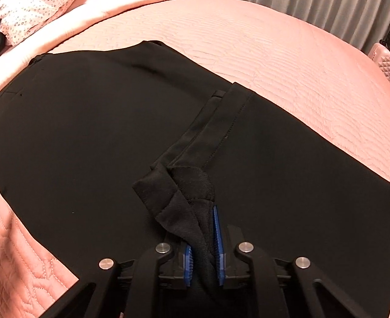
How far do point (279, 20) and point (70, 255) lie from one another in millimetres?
885

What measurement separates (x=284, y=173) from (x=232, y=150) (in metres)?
0.047

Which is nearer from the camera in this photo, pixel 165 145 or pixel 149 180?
pixel 149 180

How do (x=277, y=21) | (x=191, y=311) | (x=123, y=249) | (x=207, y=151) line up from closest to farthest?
(x=191, y=311), (x=123, y=249), (x=207, y=151), (x=277, y=21)

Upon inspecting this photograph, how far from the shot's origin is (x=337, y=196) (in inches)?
5.04

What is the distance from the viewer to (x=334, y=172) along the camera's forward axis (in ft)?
0.458

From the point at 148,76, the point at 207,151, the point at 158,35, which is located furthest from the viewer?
the point at 158,35

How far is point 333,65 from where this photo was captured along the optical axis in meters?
0.343

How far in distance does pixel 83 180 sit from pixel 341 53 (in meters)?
0.816

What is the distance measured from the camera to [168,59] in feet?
0.695

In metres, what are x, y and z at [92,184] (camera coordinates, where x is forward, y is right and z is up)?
(0.130, -0.080, -0.019)

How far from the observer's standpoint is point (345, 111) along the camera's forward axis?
22.9 centimetres

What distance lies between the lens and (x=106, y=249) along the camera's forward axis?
105mm

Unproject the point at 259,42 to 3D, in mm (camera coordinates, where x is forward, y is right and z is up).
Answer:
(332, 139, 253)

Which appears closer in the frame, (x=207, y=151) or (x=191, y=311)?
(x=191, y=311)

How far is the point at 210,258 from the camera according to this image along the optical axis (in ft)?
0.295

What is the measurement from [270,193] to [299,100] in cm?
16.9

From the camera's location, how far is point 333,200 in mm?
126

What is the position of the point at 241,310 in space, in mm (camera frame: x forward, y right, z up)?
(81, 26, -89)

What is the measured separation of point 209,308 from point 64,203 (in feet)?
0.421

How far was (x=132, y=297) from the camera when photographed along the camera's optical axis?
47 millimetres

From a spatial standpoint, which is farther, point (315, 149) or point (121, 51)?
point (121, 51)

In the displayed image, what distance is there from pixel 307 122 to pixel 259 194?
135 millimetres
